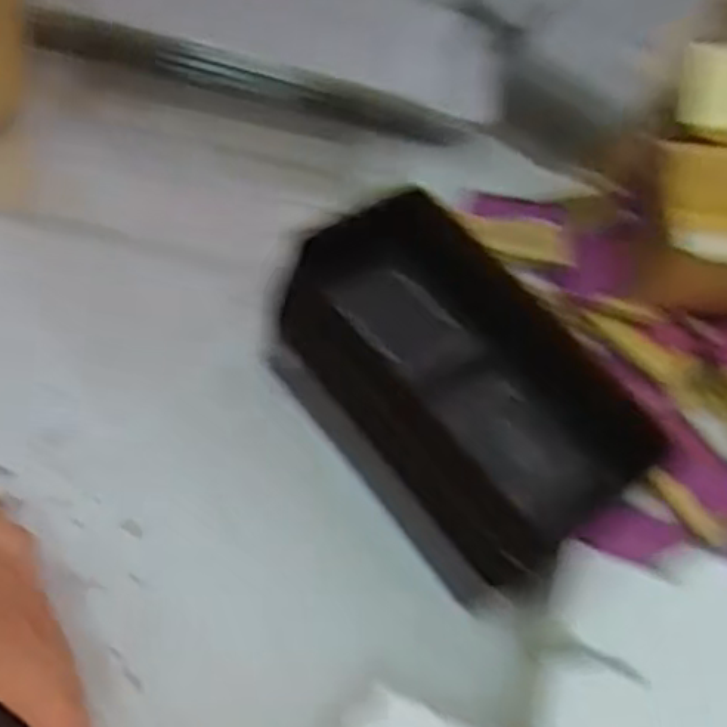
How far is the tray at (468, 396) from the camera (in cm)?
28.0
